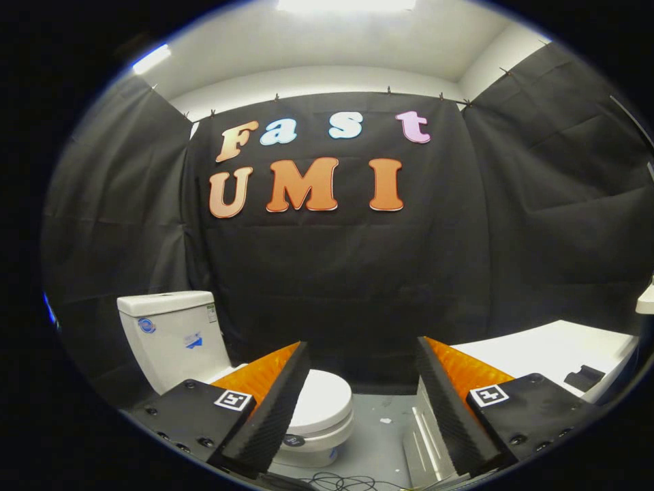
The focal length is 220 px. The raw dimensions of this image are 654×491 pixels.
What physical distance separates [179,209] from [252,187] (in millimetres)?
640

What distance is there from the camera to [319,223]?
1209 millimetres

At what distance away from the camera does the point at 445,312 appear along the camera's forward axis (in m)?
1.049

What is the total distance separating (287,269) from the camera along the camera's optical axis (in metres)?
1.250

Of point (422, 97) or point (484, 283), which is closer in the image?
point (484, 283)

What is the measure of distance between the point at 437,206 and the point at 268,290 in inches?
44.56

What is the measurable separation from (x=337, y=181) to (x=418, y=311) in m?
0.959

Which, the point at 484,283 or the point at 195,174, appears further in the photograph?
the point at 195,174

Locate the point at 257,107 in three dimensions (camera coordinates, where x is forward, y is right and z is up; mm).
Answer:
(1344, -617, 1251)

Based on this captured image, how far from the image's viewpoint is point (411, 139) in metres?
1.112

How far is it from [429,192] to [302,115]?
3.435 feet

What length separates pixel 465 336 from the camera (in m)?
0.995

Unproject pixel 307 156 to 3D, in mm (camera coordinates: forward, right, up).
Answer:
(1231, -136, 615)

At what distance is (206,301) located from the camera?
0.708 metres

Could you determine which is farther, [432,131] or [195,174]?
[195,174]

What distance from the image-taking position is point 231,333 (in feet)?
4.497
